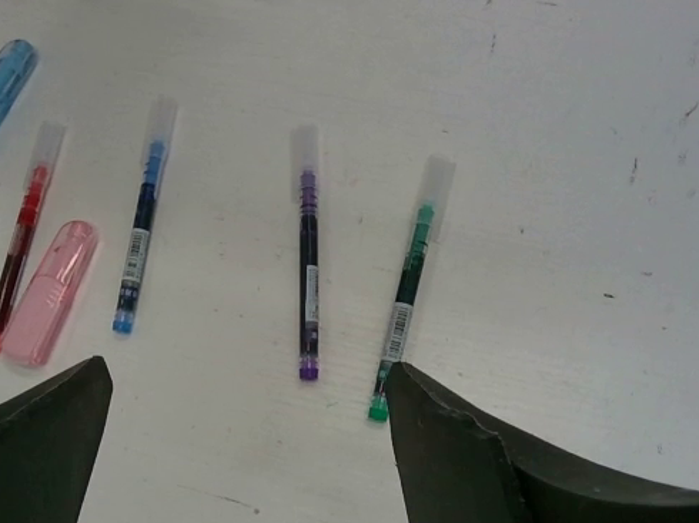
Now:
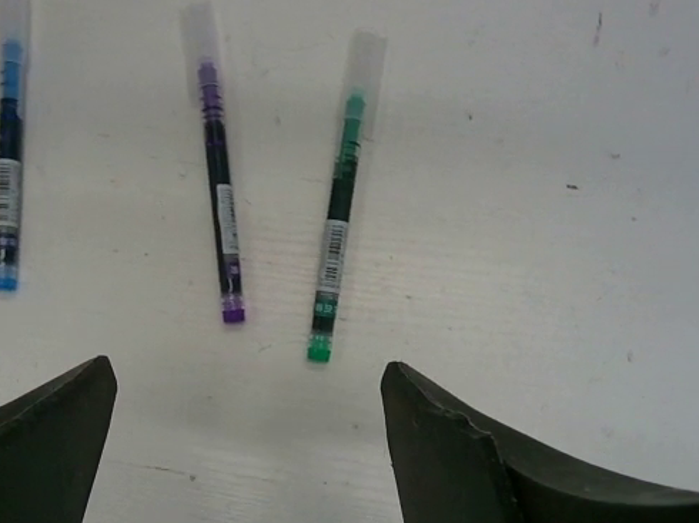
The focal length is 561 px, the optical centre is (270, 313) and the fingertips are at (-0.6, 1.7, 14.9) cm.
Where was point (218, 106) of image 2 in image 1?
[314, 204]
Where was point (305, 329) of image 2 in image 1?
[369, 392]
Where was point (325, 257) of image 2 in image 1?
[391, 332]
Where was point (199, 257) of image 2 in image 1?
[284, 322]
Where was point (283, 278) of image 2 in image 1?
[353, 347]
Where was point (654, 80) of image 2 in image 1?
[682, 215]
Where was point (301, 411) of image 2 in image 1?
[358, 462]
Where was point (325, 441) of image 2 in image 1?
[377, 492]
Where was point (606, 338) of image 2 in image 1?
[638, 429]
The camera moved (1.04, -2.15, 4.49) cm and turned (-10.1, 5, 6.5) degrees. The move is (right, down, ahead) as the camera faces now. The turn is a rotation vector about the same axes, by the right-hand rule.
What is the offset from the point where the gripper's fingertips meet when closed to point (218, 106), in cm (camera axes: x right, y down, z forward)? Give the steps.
In image 1: (314, 204)
Lens distortion: small
Corrected for the turn = (314, 204) rotated by (10.1, -5, -6.5) degrees = (247, 95)
Disparity in x = 247 - 218 = 29 px
Pixels from centre = 247 - 270 = -23 px
Depth = (focal length × move right - pixels from centre × move ahead) / disparity = (561 × 1.04 - (-23) × 4.49) / 29 = (583.44 - (-103.27)) / 29 = 686.71 / 29 = 23.7 cm
Right of the camera = (x - centre x) × depth / focal length = (218 - 270) × 23.7 / 561 = -2.2 cm
Down from the camera = (y - centre y) × depth / focal length = (106 - 313) × 23.7 / 561 = -8.7 cm
From the fingertips = (right, down, depth) - fingertips = (-2.2, -8.7, 23.7) - (-0.6, 1.7, 14.9) = (-1.6, -10.4, 8.8) cm
Is that point where the fingertips would close? no
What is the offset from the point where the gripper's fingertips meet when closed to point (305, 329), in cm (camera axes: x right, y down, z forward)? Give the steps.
In image 1: (369, 392)
Lens distortion: small
Corrected for the turn = (369, 392) rotated by (10.1, -5, -6.5) degrees = (321, 284)
Disparity in y = 284 - 329 = -45 px
Pixels from centre = 284 - 313 = -29 px
Depth = (focal length × move down - pixels from centre × move ahead) / disparity = (561 × (-2.15) - (-29) × 4.49) / (-45) = (-1206.15 - (-130.21)) / (-45) = -1075.94 / (-45) = 23.9 cm
Right of the camera = (x - centre x) × depth / focal length = (305 - 270) × 23.9 / 561 = 1.5 cm
Down from the camera = (y - centre y) × depth / focal length = (329 - 313) × 23.9 / 561 = 0.7 cm
From the fingertips = (right, down, depth) - fingertips = (1.5, 0.7, 23.9) - (-0.6, 1.7, 14.9) = (2.1, -1.0, 9.0) cm
Is that point where the fingertips would close? no
